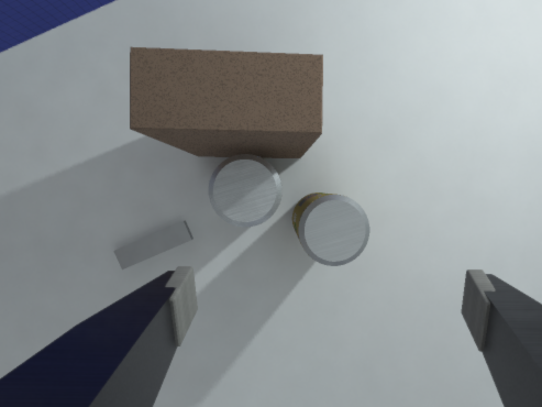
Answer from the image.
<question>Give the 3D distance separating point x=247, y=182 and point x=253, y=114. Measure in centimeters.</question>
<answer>9 cm.</answer>
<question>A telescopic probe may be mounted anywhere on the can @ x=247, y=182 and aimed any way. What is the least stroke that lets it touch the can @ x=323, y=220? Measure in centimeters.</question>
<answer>2 cm.</answer>
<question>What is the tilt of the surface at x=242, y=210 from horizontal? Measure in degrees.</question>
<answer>0°.</answer>
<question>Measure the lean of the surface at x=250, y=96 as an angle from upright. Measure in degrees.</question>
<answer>90°.</answer>
